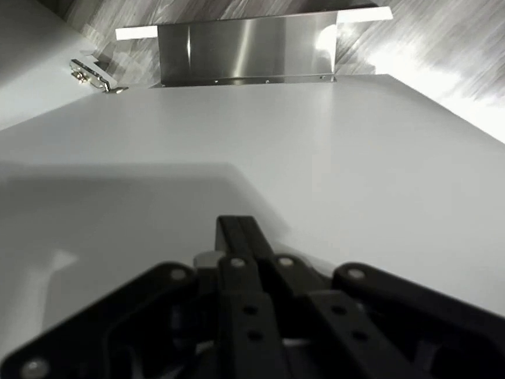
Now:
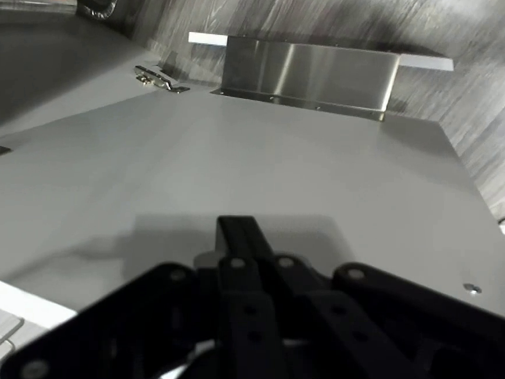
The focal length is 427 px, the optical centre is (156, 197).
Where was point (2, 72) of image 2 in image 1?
out of view
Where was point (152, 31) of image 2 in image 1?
[90, 16]
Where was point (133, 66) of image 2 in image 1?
[68, 58]
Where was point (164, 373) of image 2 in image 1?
moved
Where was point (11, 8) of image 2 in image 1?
out of view
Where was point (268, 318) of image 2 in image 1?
on the gripper
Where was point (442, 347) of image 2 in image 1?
on the gripper
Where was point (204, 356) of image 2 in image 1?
on the gripper
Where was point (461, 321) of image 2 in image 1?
on the gripper
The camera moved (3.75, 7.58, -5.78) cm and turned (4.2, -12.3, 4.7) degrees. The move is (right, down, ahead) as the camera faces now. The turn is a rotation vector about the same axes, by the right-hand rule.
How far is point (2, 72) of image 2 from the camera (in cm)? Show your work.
Same point in image 1: out of view, so can't triangulate
Estimated depth ~ 59.1 cm
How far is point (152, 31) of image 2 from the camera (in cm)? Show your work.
Same point in image 1: (90, 16)
Lens distortion: small
Corrected for the turn = (90, 16) rotated by (-4.2, 12.3, -4.7) degrees = (170, 56)
Shift in y = 56 - 31 = 25 px
Pixels from centre = 56 - 197 = -141 px
Depth = (focal length * move down - pixels from centre * move ahead) / shift = (427 * 7.58 - (-141) * (-5.78)) / 25 = (3236.66 - 814.98) / 25 = 2421.68 / 25 = 96.9 cm
